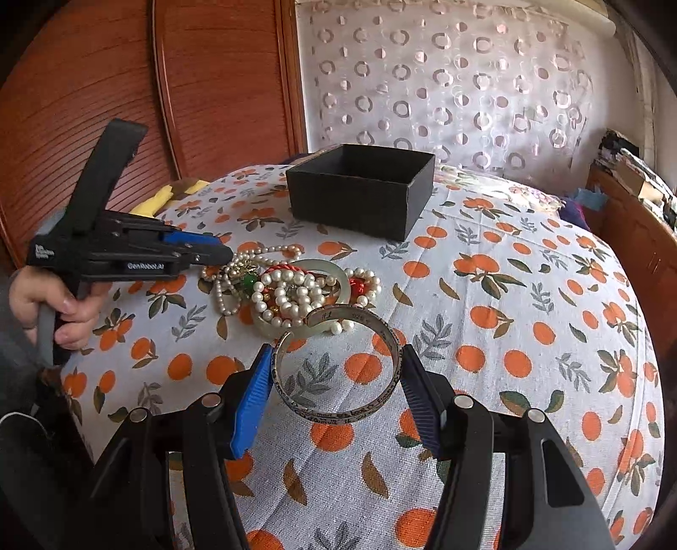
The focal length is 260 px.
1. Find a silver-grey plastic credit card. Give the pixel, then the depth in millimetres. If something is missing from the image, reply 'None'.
None
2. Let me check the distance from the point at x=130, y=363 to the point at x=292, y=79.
approximately 1495 millimeters
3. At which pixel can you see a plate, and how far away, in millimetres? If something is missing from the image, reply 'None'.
None
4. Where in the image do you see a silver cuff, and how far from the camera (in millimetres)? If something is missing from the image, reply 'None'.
x=339, y=372, 143 millimeters
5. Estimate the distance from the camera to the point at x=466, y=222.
approximately 257 millimeters
